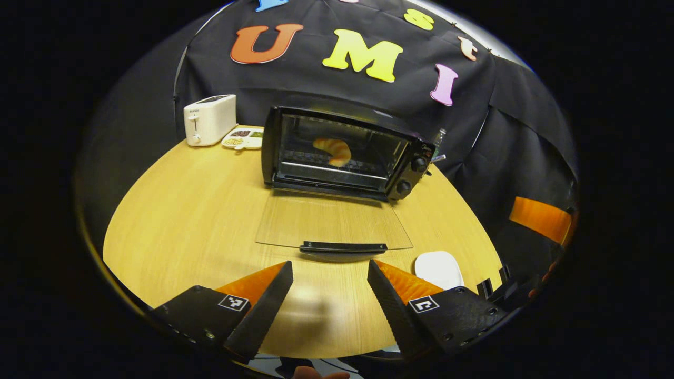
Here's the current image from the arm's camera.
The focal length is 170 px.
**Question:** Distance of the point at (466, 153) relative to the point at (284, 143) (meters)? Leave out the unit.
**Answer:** 1.055

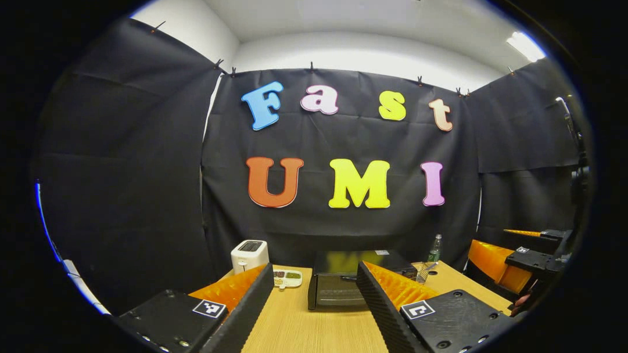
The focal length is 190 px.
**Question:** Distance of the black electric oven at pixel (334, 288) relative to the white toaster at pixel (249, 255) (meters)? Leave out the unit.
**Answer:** 0.342

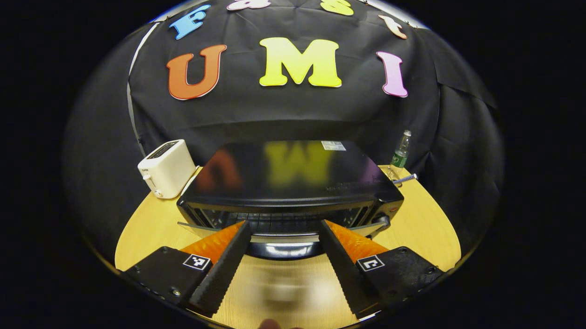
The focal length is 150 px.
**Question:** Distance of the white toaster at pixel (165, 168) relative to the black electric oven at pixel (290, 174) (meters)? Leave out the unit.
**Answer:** 0.410

